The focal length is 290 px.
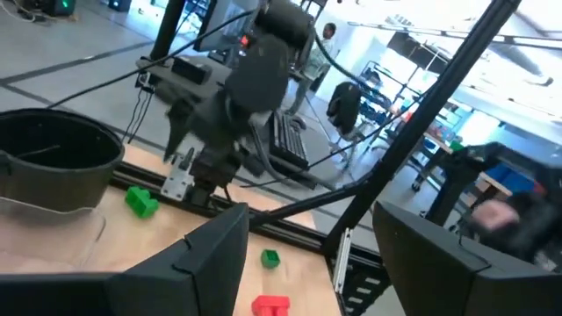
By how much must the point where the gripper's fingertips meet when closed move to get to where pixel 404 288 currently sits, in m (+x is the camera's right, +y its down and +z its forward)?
(0.026, 0.019, -0.026)

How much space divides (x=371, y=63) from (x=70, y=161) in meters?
4.79

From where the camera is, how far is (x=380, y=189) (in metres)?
0.66

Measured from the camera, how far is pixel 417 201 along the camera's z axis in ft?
13.75

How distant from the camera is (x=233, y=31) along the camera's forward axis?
3.352ft

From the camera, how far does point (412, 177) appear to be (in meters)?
4.70

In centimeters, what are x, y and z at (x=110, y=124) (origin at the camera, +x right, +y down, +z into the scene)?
(-139.7, -29.7, 228.0)

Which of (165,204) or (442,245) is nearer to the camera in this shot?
(442,245)

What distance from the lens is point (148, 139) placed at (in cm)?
239.6

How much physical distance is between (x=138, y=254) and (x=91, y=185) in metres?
0.15

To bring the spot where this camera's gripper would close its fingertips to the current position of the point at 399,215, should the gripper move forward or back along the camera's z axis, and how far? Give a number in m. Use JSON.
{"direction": "back", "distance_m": 0.021}

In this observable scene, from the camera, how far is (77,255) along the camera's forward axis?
0.43 metres

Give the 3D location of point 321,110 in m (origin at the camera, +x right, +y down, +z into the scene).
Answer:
(0.608, -0.800, 4.489)

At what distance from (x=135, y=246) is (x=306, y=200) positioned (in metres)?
0.36

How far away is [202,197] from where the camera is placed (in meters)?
0.64

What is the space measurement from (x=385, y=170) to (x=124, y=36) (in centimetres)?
508.6

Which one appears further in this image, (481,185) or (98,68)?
(481,185)

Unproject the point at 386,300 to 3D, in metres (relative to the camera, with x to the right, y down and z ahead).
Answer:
(0.769, 1.038, 2.096)

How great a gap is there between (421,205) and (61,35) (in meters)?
5.08

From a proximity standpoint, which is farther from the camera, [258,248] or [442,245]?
[258,248]

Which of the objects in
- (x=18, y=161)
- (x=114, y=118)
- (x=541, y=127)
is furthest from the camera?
(x=541, y=127)

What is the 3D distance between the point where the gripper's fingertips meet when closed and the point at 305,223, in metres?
0.73

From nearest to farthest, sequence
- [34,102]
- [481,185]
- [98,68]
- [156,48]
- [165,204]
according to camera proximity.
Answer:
1. [165,204]
2. [156,48]
3. [34,102]
4. [98,68]
5. [481,185]

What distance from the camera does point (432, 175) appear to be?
4.36m

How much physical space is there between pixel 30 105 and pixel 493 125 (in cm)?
558.9

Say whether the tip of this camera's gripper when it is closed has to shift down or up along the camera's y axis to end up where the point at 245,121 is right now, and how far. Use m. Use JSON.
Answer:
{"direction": "up", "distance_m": 0.069}

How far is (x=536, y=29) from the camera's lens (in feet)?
11.37
